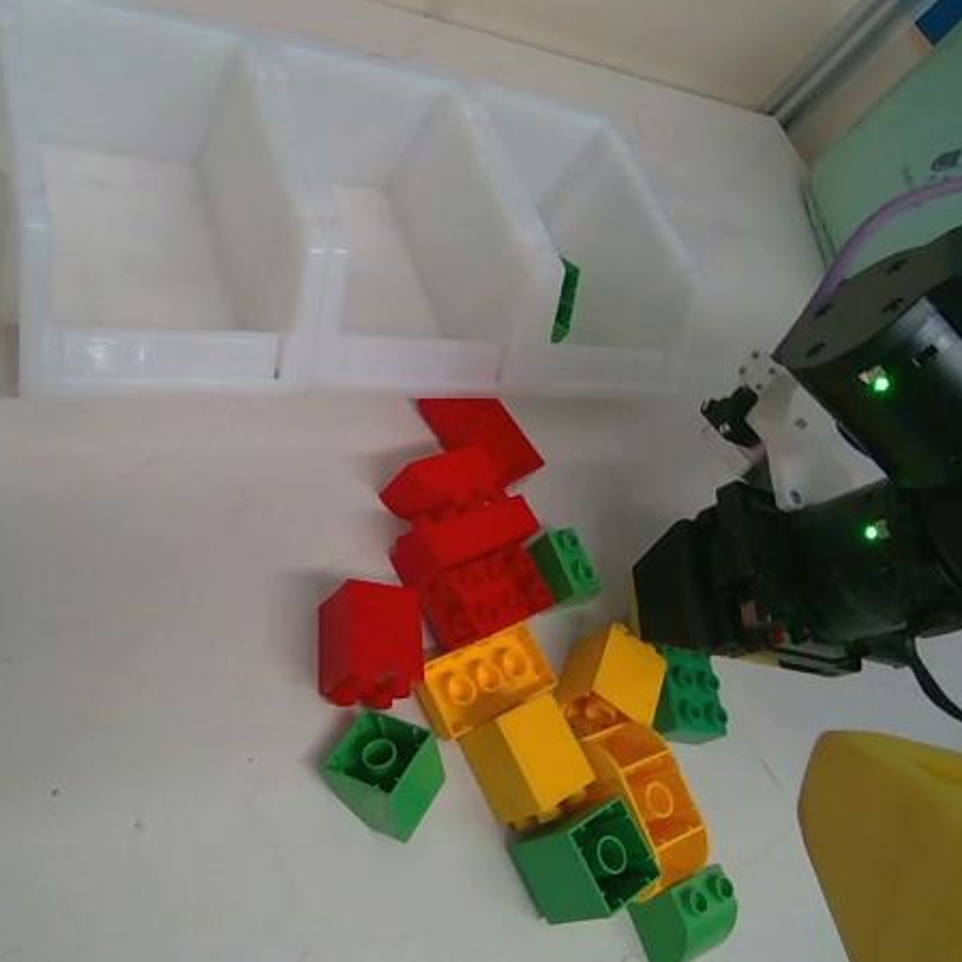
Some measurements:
**Which side of the red lego near column 367, row 622, right or left in the camera view, faces away from the green lego near column 686, row 922?**
left

**If the green lego near column 686, row 922 were slid straight up to the top edge of the photo, would it still be in the left half?**
no

**Ranked by vertical place in the image, with rank 1 nearest the top edge, which of the green brick near column 386, row 772 or the red lego near column 367, row 622 has the higher-numbered rank?**
the green brick

**Counting pixel rows from the top of the image, which of the green lego near column 686, row 922 or the red lego near column 367, row 622 has the higher row index?**
the green lego

